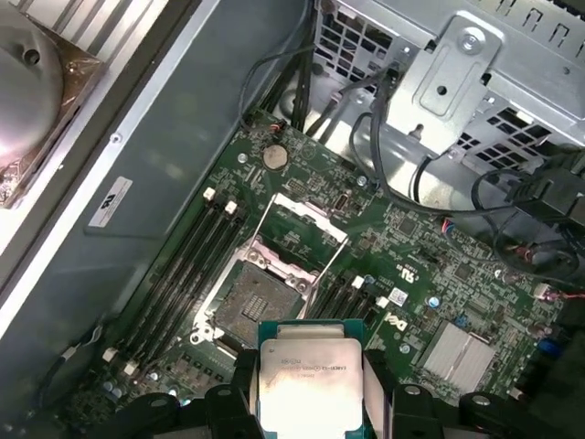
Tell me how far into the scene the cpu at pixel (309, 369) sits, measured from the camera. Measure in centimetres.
15.1 cm

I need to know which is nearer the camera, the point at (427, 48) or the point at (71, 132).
the point at (427, 48)

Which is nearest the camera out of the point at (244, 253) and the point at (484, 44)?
the point at (484, 44)

